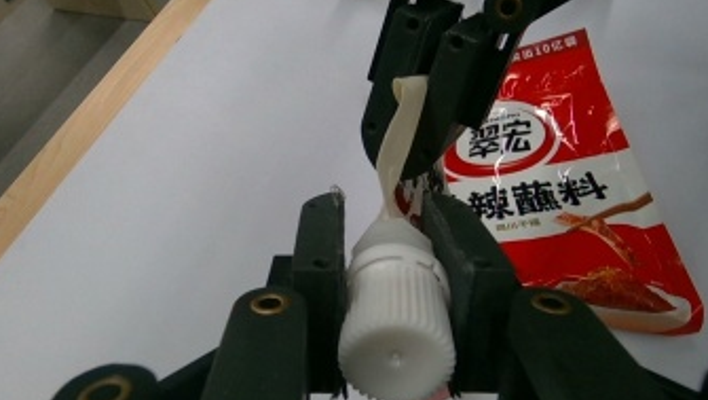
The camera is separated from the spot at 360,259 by 3.6 inches.
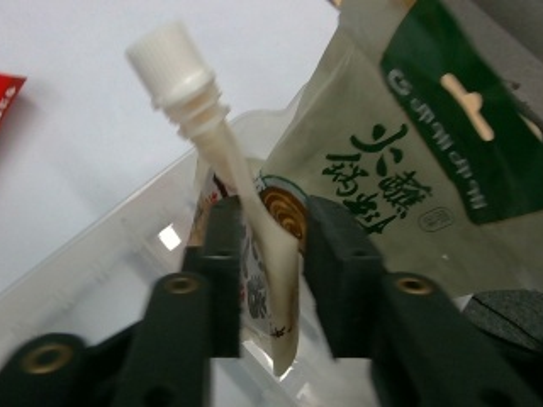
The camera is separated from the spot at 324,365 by 9.1 inches.
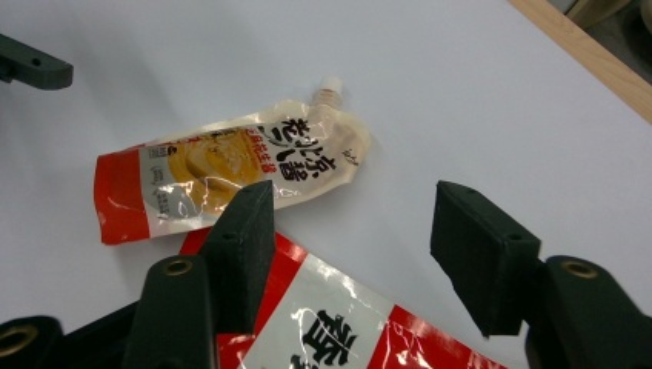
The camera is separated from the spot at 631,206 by 9.8 inches.
